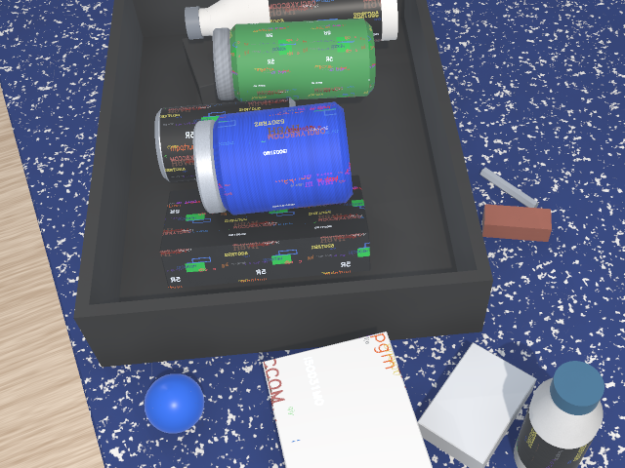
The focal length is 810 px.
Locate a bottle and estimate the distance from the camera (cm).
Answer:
(562,418), 48.9 cm

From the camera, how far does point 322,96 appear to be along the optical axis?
0.73 meters

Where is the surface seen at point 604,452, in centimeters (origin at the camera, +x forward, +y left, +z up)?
(57.3, -20.9, -15.7)

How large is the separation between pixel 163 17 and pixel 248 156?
1.050 ft

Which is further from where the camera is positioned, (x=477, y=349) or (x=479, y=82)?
(x=479, y=82)

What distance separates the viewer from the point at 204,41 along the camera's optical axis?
32.07 inches

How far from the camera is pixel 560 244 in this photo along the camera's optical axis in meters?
0.68

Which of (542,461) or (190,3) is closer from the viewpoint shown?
(542,461)

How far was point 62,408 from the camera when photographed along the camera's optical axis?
62.49 inches

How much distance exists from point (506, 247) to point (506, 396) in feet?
0.50

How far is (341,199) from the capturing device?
625 mm

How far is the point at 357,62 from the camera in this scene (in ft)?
2.31

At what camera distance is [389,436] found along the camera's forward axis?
20.63 inches

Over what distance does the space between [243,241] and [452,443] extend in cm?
21.6

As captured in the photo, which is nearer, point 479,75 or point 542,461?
point 542,461

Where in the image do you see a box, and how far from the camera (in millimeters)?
(262,242), 625 millimeters

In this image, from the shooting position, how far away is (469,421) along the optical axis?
22.48 inches

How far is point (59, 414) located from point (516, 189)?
1.16 m

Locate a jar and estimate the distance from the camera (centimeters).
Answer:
(294, 59), 70.0 centimeters

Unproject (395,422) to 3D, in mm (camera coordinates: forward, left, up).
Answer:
(529, -54, -124)
